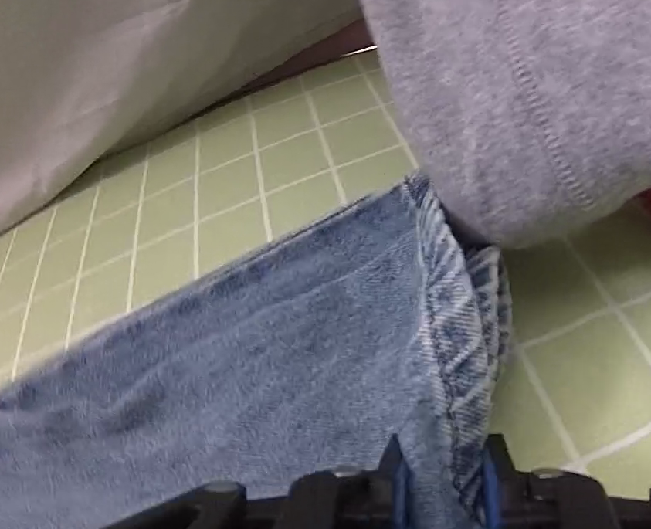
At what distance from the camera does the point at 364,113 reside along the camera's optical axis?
12.73 inches

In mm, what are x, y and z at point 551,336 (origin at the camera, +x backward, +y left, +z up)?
(-183, -77, -24)

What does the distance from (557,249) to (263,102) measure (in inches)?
9.24

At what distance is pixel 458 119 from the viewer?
162 mm

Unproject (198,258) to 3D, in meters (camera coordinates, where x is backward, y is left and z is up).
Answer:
(-0.279, 0.063, 0.004)

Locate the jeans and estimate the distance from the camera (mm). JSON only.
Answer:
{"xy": [254, 358], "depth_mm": 191}

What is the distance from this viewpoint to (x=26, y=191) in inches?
14.61

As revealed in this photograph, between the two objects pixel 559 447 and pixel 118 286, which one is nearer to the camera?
pixel 559 447

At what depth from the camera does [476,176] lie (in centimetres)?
16.1

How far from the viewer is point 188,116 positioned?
15.15 inches

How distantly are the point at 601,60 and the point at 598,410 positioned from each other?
105mm

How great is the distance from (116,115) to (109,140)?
0.021 m

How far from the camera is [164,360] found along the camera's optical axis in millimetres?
203

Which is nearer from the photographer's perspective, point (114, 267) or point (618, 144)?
point (618, 144)

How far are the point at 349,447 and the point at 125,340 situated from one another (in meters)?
0.117

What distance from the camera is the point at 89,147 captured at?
359 mm

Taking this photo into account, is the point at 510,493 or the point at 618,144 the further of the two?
the point at 618,144

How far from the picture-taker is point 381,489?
0.319ft
